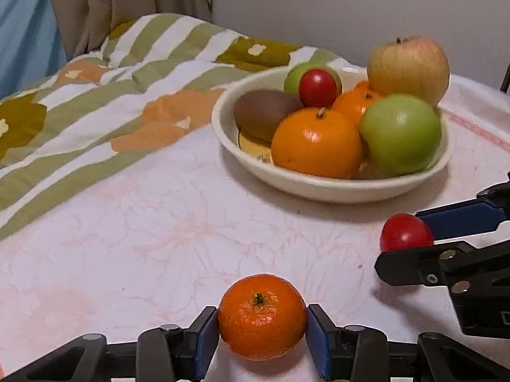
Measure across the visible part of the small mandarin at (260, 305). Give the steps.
Actual size ≈ 3.6 cm
Endpoints: (256, 274), (268, 359)
Apparent size = sqrt((268 - 256)^2 + (359 - 274)^2) = 86 px
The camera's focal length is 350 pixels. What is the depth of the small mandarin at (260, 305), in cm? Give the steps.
Distance from the camera = focal length * actual size / apparent size = 350 * 3.6 / 86 = 14.7 cm
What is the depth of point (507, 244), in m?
0.104
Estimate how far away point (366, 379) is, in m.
0.077
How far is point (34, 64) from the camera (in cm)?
103.2
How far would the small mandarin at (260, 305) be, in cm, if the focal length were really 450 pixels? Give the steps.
Distance from the camera = focal length * actual size / apparent size = 450 * 3.6 / 86 = 18.8 cm
